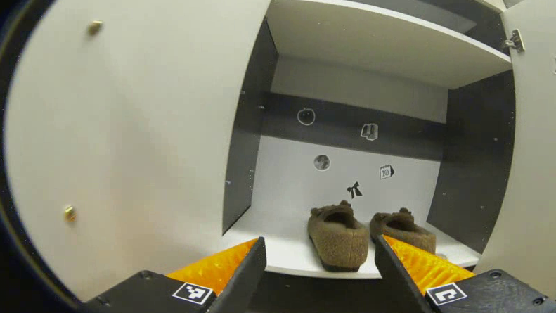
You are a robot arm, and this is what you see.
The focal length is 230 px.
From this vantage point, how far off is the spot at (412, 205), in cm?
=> 49.8 centimeters.
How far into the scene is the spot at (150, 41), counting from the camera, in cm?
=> 9.8 centimeters.
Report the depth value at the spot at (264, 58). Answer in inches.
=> 15.7 inches.
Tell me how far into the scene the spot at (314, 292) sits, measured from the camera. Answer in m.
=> 0.464 meters.
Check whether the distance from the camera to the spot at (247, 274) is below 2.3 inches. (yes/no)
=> No.
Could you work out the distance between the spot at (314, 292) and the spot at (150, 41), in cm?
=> 60.5 centimeters.
